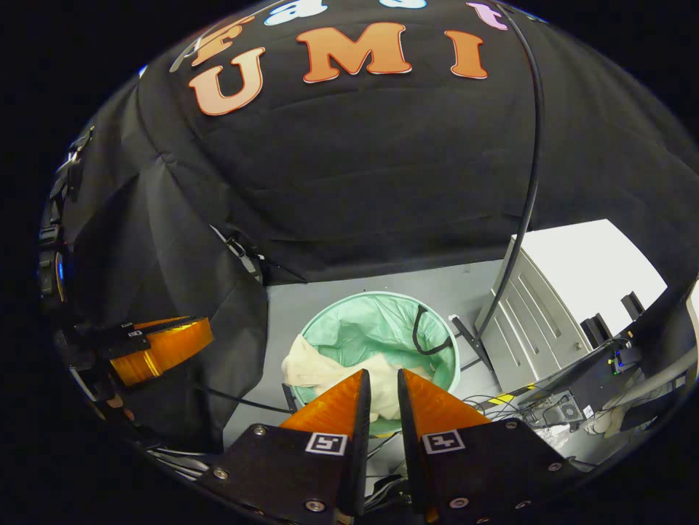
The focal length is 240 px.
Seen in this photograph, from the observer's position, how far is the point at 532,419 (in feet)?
1.276

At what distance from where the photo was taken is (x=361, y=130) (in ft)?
2.056

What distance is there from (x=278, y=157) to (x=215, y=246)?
491 millimetres

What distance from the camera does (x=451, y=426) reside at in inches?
2.57

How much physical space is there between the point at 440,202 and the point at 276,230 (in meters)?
0.674

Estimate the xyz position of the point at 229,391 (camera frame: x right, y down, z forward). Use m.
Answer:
(-0.502, 0.572, 0.707)

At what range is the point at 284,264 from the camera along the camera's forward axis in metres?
1.086

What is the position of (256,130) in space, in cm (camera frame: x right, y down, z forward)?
(-32.7, -49.7, 62.2)

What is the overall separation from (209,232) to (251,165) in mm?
372

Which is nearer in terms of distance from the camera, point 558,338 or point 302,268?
point 558,338

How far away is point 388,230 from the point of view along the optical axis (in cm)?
91.2

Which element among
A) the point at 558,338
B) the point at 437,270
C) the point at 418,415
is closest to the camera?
the point at 418,415

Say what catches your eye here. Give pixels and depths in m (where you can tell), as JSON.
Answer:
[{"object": "cream garment", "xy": [318, 370]}, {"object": "black cable", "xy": [532, 184]}, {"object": "power strip", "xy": [550, 413]}, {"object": "round laundry hamper", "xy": [376, 299]}, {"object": "grey drawer cabinet", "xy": [536, 313], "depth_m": 0.403}]

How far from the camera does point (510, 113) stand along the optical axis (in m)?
0.493

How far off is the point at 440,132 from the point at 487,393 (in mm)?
1004

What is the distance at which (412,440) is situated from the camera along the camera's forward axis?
0.199 feet

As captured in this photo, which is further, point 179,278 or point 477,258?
point 477,258

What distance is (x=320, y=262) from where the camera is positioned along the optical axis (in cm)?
106.9
